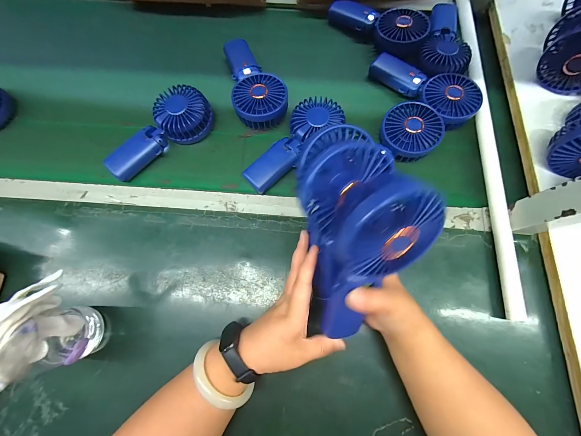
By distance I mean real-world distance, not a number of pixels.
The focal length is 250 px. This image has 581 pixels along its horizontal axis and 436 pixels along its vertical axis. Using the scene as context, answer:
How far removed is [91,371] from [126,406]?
2.46 inches

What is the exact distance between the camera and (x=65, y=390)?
31.2 centimetres

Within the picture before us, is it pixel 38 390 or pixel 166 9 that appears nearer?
pixel 38 390

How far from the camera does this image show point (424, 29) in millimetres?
422

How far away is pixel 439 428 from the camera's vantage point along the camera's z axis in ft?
0.857

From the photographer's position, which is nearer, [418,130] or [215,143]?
[418,130]

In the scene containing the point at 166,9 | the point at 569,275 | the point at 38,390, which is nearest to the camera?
the point at 38,390

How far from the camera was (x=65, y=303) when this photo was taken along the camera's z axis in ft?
1.120

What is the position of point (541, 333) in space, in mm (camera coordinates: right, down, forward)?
(326, 150, 328)

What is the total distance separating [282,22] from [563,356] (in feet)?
2.254

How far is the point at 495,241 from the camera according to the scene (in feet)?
1.149

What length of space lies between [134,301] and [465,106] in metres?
0.560

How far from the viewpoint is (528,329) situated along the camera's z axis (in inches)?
12.94

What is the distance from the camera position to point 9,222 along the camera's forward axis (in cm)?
36.8

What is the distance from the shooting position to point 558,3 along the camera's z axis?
443 mm

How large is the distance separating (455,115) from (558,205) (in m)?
0.180

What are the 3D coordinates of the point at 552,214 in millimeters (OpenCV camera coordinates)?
(303, -4, 292)

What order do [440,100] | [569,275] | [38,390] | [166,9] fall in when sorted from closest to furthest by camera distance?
1. [38,390]
2. [440,100]
3. [569,275]
4. [166,9]

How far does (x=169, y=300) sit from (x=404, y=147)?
400 millimetres

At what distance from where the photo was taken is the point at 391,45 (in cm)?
42.9

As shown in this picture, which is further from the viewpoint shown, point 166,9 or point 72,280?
point 166,9

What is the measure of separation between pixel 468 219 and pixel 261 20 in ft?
1.702

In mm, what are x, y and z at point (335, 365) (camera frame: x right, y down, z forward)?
(58, 190, 325)
